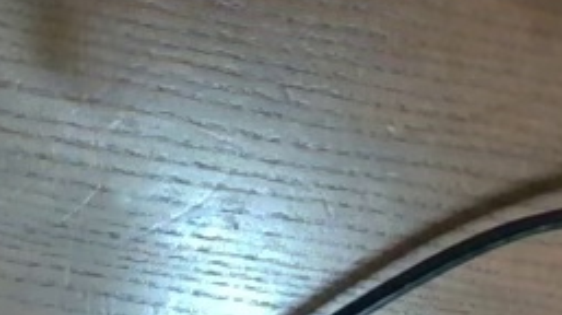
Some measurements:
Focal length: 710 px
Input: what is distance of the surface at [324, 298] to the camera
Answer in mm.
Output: Roughly 171 mm.
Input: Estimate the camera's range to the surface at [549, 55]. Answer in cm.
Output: Roughly 15.0 cm.
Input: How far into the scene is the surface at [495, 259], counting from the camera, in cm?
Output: Around 17.0 cm.
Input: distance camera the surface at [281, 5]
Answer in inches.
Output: It's 5.6 in away.
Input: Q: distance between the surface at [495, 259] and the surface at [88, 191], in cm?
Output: They're about 9.6 cm apart.
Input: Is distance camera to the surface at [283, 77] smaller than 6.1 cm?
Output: Nope.
